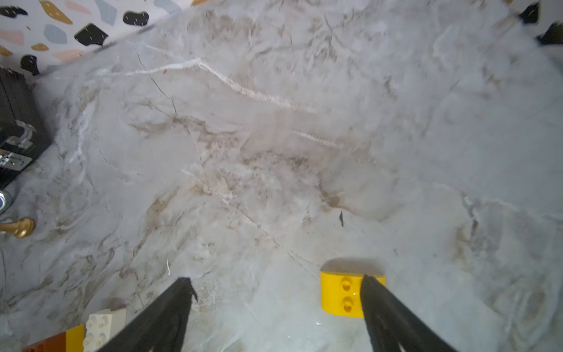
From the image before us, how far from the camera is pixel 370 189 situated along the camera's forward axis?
0.22m

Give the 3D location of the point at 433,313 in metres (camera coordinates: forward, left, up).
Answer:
(0.183, -0.145, -0.120)

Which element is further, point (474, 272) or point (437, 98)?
point (437, 98)

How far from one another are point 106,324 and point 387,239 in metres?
0.32

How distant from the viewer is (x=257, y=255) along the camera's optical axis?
22.7 centimetres

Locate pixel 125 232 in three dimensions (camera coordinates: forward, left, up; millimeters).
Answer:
(269, 208, -73)

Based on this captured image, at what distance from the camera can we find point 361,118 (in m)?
0.24

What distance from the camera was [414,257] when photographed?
19.7 centimetres

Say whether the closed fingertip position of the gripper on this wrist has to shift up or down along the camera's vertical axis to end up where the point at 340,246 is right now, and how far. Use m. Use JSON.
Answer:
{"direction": "down", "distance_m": 0.021}

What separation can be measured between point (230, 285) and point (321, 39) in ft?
1.08

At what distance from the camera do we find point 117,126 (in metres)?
0.32

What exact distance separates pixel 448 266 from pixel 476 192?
2.99 inches

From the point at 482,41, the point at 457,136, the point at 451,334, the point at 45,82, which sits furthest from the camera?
the point at 45,82

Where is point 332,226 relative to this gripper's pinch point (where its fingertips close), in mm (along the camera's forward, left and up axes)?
(124, -60, -3)

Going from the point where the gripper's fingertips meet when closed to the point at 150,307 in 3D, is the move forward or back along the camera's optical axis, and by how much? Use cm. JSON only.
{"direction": "back", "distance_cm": 2.3}

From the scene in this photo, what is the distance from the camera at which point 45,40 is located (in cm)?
38.4

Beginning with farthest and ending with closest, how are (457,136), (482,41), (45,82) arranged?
1. (45,82)
2. (482,41)
3. (457,136)

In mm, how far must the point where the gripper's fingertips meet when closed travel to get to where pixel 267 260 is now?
135

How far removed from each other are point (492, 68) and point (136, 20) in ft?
1.91

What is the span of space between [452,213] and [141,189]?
381 millimetres

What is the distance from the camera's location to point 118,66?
0.36m

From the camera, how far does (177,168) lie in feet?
0.92

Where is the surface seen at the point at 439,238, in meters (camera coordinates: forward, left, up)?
(0.197, -0.163, -0.059)

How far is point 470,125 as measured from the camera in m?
0.22

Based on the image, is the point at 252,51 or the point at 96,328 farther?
the point at 252,51

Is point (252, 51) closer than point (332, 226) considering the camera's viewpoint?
No

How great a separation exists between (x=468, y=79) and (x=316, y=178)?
0.21 metres
